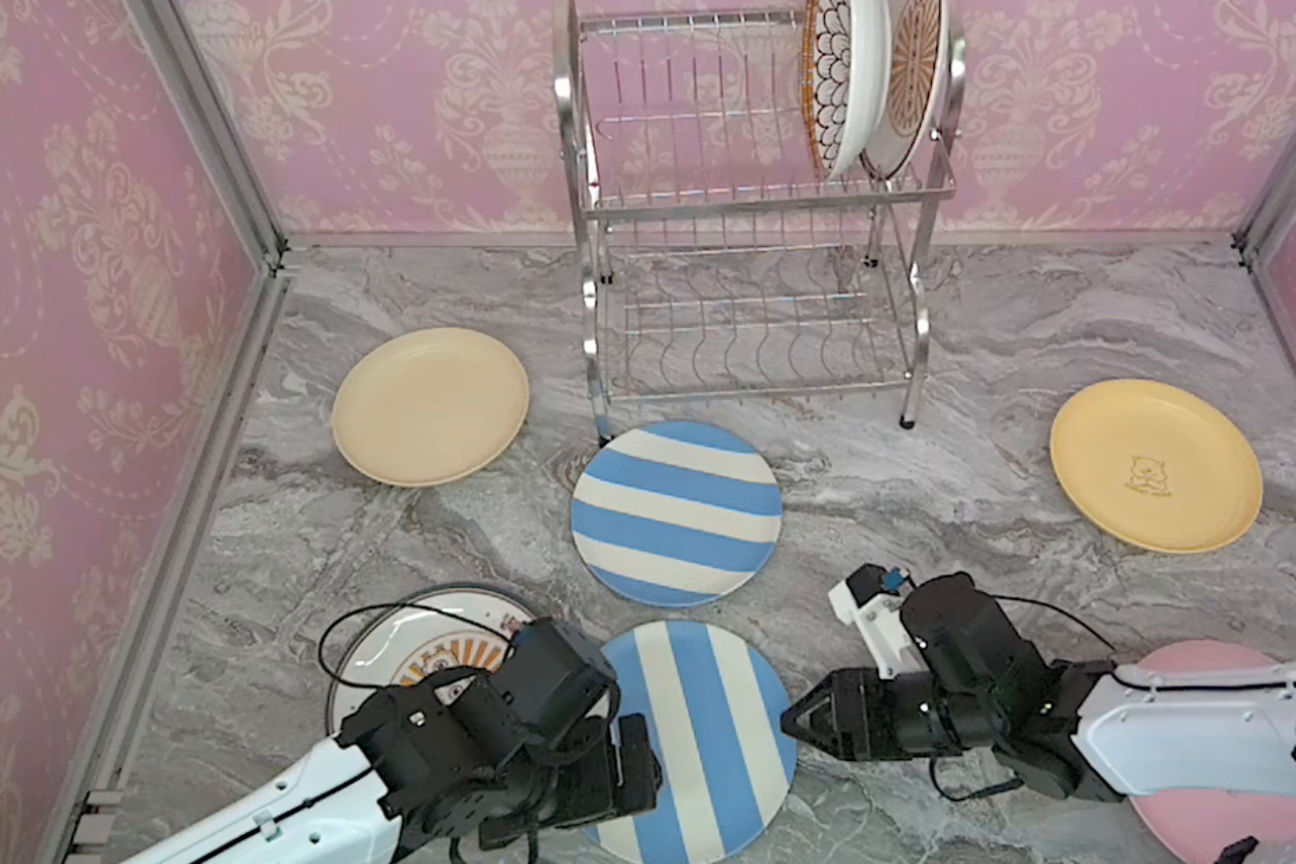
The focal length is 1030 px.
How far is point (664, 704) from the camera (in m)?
0.885
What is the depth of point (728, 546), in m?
0.970
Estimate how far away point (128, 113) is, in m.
1.002
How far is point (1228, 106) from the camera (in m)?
1.125
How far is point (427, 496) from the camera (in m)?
1.018
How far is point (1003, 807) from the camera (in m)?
0.831
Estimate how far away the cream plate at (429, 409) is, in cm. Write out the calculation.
Physical size ≈ 21.1 cm
Opposite edges: (329, 409), (529, 409)
Apparent size = 529 - 329 = 200 px
Depth = focal length * physical size / apparent size = 1030 * 21.1 / 200 = 108.7 cm
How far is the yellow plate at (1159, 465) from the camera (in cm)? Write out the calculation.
Physical size ≈ 20.6 cm
Opposite edges: (1052, 465), (1266, 465)
Apparent size = 1266 - 1052 = 214 px
Depth = focal length * physical size / apparent size = 1030 * 20.6 / 214 = 99.1 cm
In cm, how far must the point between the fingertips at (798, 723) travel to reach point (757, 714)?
3.5
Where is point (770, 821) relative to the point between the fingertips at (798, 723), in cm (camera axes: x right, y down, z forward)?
-2.6, 6.2, -4.2
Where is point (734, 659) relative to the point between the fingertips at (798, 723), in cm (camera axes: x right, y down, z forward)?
-5.2, -3.7, 5.3
